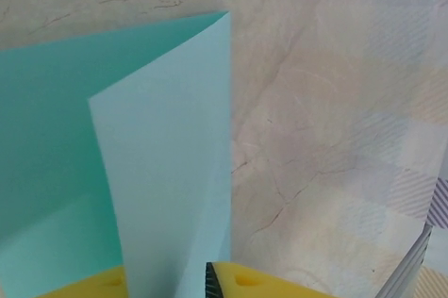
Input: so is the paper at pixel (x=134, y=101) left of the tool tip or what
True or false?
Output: true
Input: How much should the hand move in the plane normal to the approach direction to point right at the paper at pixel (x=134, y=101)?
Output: left: 0.013 m / up: 0.033 m
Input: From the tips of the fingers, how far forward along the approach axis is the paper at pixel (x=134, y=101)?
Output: 0.041 m
